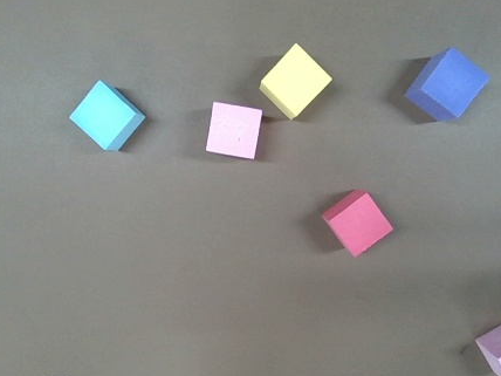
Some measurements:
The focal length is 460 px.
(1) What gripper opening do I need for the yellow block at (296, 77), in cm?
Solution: roughly 6.6 cm
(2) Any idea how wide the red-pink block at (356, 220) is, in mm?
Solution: roughly 61 mm
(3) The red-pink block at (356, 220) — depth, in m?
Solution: roughly 0.571 m
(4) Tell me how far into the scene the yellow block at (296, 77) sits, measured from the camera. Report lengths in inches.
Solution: roughly 21.2 in
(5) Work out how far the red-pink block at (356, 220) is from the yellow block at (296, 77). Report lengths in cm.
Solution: roughly 18.9 cm
